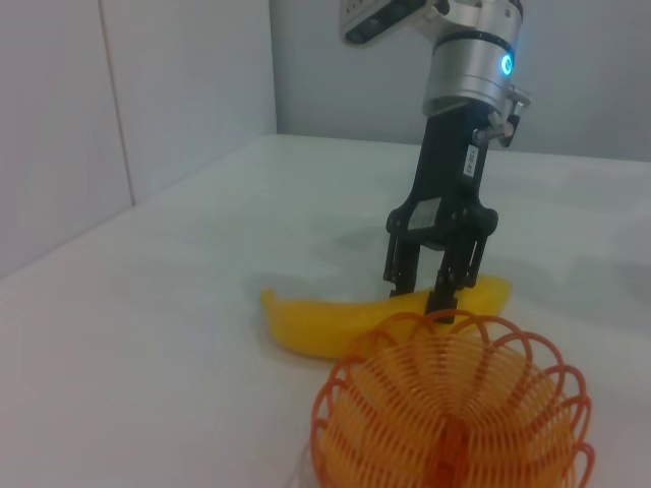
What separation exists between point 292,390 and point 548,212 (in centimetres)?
38.3

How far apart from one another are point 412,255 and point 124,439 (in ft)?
0.73

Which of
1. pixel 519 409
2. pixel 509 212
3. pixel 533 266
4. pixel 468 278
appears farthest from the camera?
pixel 509 212

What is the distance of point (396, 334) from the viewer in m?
0.38

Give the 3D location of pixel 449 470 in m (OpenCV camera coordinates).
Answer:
(0.065, 0.111, 0.310)

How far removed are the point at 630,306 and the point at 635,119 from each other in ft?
1.51

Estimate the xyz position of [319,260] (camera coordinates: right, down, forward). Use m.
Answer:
(0.001, 0.013, 0.558)

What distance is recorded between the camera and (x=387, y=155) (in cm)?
86.0

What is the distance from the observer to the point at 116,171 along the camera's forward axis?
25.80 inches

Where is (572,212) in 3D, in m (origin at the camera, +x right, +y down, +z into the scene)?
(0.261, -0.035, 0.643)

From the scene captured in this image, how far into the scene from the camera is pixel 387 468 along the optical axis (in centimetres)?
30.7

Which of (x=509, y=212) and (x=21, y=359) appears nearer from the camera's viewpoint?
(x=21, y=359)

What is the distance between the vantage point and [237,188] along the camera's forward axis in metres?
0.74

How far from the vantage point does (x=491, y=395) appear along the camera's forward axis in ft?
1.16

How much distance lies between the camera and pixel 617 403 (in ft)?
1.21

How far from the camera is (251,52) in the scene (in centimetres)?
89.6

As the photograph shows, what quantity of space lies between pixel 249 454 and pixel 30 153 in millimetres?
357

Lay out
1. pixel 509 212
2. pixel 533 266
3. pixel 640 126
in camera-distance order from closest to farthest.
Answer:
pixel 533 266, pixel 509 212, pixel 640 126

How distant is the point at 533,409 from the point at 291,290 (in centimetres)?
22.7

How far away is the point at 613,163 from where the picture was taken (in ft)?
2.60

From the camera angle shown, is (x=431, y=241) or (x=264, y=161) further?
(x=264, y=161)

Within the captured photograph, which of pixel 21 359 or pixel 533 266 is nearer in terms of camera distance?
pixel 21 359

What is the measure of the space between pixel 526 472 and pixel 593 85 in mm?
675
